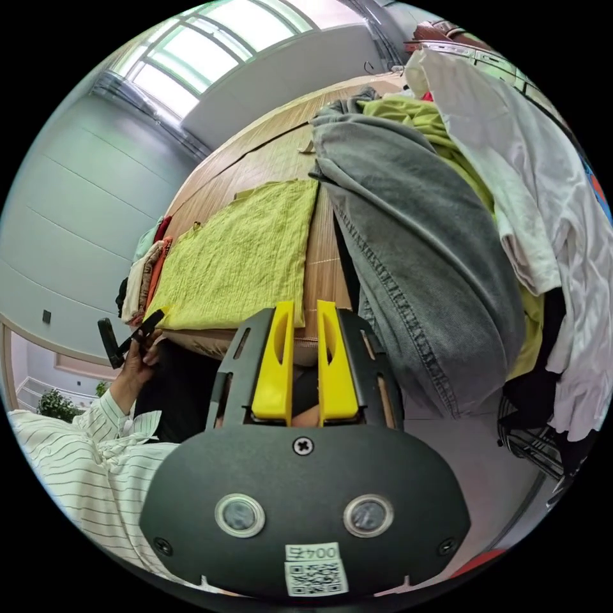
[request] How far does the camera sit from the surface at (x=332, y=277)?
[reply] Around 22.6 cm.
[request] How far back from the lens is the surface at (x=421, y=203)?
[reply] Around 12.0 cm.
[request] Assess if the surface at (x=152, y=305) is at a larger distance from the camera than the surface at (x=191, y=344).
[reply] Yes.
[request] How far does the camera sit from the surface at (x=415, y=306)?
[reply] Around 13.9 cm.
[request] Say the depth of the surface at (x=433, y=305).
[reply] Around 12.8 cm.
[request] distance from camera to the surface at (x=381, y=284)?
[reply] Around 16.5 cm.
